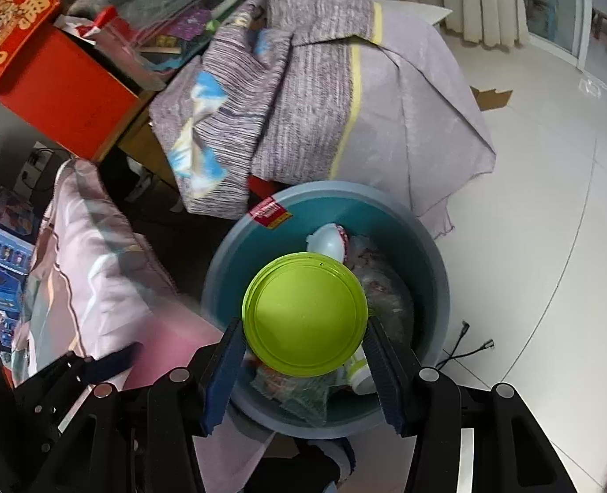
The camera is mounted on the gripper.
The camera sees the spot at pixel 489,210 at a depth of 56.8 cm.
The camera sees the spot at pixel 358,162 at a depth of 33.2 cm.
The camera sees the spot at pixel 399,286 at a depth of 27.6 cm.
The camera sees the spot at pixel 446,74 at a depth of 29.6 cm.
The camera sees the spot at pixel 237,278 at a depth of 29.7 cm.
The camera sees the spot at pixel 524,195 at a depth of 53.6 cm.
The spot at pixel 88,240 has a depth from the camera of 28.5 cm.
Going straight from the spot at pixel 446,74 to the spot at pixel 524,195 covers 46.3 cm.
